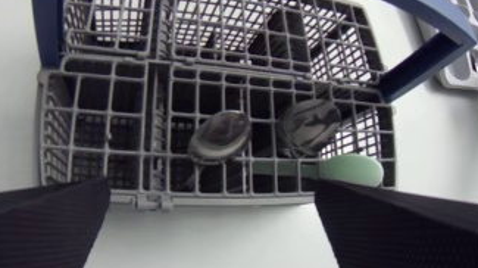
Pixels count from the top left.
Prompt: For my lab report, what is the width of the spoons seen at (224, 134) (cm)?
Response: 3.2 centimetres

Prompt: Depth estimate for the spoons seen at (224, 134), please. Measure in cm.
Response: 15.4 centimetres

